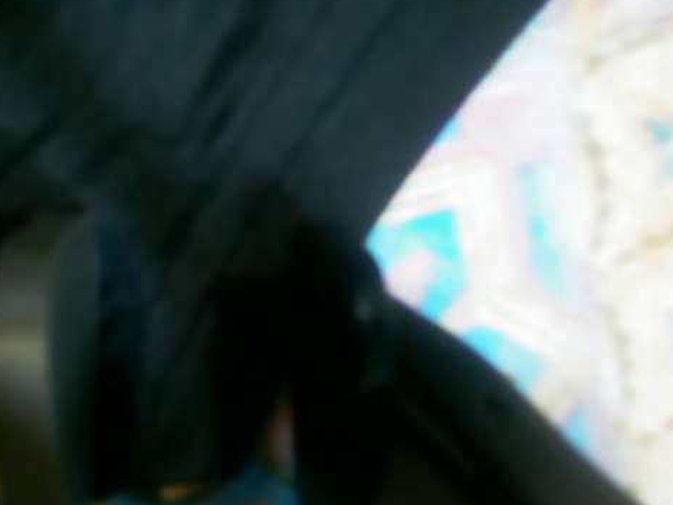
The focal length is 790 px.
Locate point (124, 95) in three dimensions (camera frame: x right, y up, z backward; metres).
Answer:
(-0.029, 0.021, -0.104)

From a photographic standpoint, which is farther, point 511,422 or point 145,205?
point 145,205

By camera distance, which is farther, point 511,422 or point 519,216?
point 519,216

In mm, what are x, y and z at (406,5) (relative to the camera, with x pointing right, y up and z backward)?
(8, 33, -113)

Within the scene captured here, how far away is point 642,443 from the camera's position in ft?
0.428

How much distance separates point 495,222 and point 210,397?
49mm

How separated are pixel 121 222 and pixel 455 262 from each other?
50 millimetres

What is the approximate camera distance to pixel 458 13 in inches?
4.60

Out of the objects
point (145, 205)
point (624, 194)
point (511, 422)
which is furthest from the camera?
point (624, 194)

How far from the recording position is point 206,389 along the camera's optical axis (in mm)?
109

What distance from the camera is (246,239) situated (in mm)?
108

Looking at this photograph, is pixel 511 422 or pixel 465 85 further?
pixel 465 85

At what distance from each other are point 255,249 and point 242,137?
0.015 meters

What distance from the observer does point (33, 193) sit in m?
0.103

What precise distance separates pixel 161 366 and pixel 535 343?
0.186ft

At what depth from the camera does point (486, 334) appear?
0.125 m

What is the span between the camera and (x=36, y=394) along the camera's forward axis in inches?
3.15

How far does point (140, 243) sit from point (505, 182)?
5.4 centimetres

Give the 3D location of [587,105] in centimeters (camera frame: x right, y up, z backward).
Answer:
(3.4, 2.0, -12.4)

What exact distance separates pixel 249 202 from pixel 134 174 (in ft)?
0.053

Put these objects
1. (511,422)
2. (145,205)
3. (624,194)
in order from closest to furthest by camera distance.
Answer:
1. (511,422)
2. (145,205)
3. (624,194)

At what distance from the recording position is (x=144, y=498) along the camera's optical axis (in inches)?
4.75

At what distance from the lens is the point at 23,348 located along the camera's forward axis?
0.079 meters
